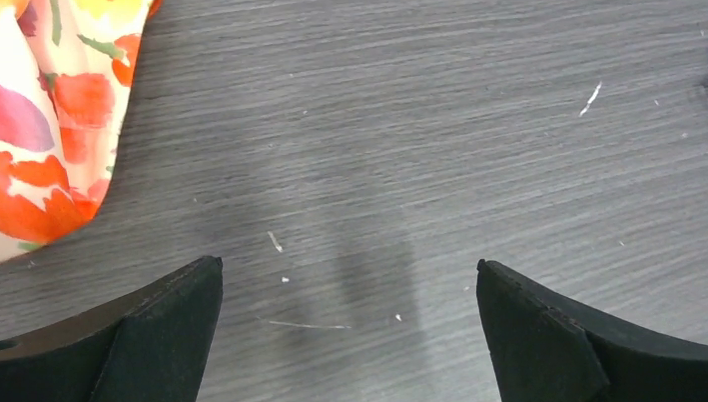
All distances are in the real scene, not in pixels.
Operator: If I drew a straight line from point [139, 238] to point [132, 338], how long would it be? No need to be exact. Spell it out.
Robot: one hundred ten millimetres
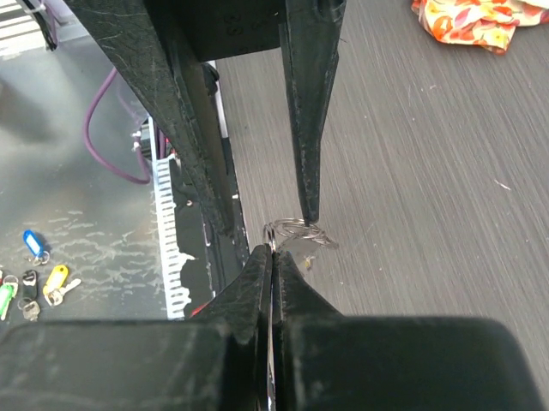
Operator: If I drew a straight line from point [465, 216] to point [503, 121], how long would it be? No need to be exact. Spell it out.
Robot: one hundred sixty-seven millimetres
